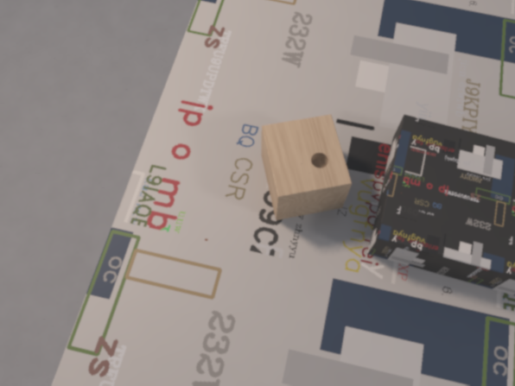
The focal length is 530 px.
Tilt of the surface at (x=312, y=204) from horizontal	90°
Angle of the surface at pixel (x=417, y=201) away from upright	90°
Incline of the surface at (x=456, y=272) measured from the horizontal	90°
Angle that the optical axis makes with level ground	67°
